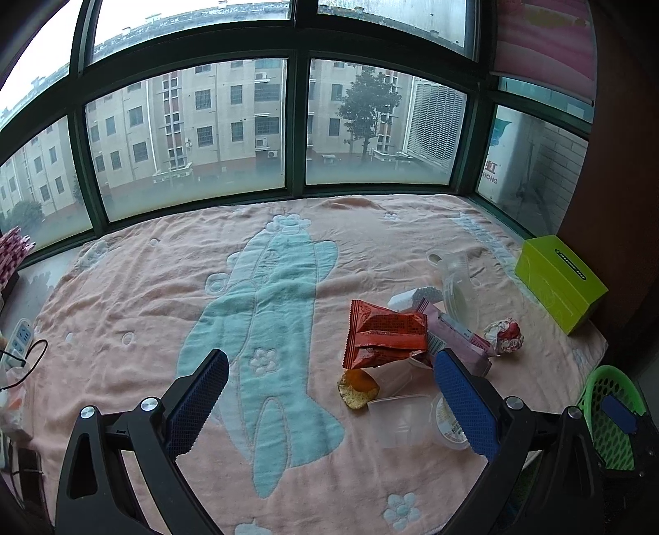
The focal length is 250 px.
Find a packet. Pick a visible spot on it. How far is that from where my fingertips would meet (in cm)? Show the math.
Where the fingertips would meet: at (328, 346), depth ≈ 13.1 cm
Packet: at (383, 335), depth ≈ 26.6 cm
Forward = object depth - fingertip depth = 26.6 - 13.1 = 13.5 cm
Right of the fingertips ≈ 5.9 cm
Down from the fingertips ≈ 2.5 cm
Total distance = sqrt(forward^2 + right^2 + down^2) = sqrt(13.5^2 + 5.9^2 + 2.5^2) = 14.9 cm
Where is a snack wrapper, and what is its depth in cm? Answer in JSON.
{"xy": [504, 337], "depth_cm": 29.0}
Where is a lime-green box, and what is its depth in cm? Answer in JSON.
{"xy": [540, 261], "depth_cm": 38.4}
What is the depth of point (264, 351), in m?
0.309
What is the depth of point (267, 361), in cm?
29.9
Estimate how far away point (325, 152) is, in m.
0.654
